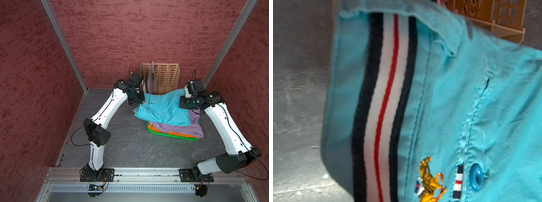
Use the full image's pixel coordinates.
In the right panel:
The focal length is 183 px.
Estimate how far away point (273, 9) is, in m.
0.258
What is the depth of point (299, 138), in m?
0.300
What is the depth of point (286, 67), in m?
0.276
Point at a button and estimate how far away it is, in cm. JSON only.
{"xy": [475, 176], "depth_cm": 16.5}
